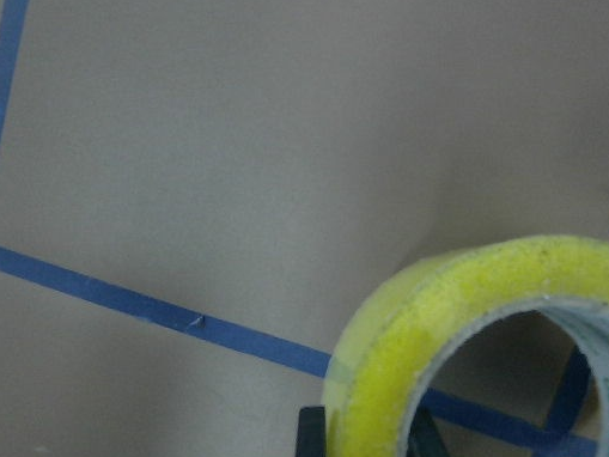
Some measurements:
Tell me the distance from the viewpoint to the tape at (477,303).
=> 12.9 cm
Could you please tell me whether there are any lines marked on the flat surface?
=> Yes, there are
From the camera, how far is the surface at (328,269)?
=> 20.8 cm
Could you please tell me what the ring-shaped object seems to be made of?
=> Adhesive tape, probably plastic
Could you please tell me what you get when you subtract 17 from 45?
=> 28
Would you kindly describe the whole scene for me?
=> A roll of yellow tape is seen up close at the lower right, on a plain greyish-brown surface. Dark blue lines cross the surface, and the tips of what look like dark gripper fingers show at the bottom edge. The rest of the surface is mostly empty.
